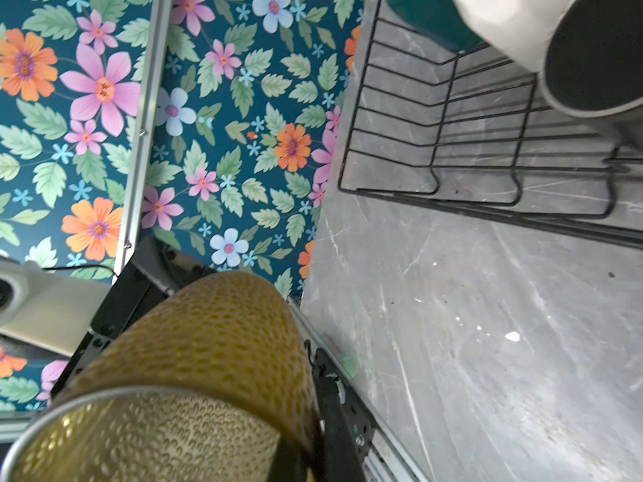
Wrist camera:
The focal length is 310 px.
What depth does the camera see pixel (x=265, y=204) at?
1) 2112 mm
2) 3535 mm
3) 754 mm
4) 1262 mm
-> 3
If I drew a straight line from pixel (x=151, y=112) to pixel (x=3, y=251), how long would it be?
1) 182 mm
2) 371 mm
3) 90 mm
4) 44 mm
-> 2
Can you tell how far pixel (x=630, y=326) is from the camera?
1) 235 mm
2) 384 mm
-> 1
Depth reading at pixel (x=327, y=109)?
1) 1634 mm
2) 164 mm
3) 353 mm
4) 760 mm
-> 4
Which sits closer to the camera, pixel (x=52, y=138) or pixel (x=185, y=301), in this frame?
1) pixel (x=185, y=301)
2) pixel (x=52, y=138)
-> 1
Would pixel (x=151, y=112) be more than 1100 mm from the camera in this shot?
1) Yes
2) No
-> 2
Estimate depth: pixel (x=3, y=251).
1) 568 mm
2) 1120 mm
3) 798 mm
4) 405 mm
-> 1
